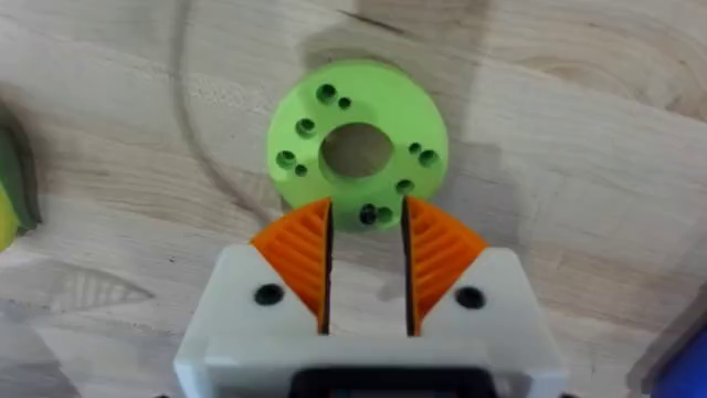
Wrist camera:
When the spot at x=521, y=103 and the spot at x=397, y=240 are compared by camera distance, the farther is the spot at x=397, y=240.
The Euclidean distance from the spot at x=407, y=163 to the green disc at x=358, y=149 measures 1.1 inches.
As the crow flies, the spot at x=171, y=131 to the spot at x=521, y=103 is 7.2 inches.
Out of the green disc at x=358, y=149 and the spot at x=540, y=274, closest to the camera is the green disc at x=358, y=149.
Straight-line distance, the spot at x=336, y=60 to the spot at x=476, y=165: 3.7 inches.
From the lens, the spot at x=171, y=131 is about 8.4 inches away.
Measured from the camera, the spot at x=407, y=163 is 7.9 inches away.
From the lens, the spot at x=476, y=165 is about 8.8 inches away.
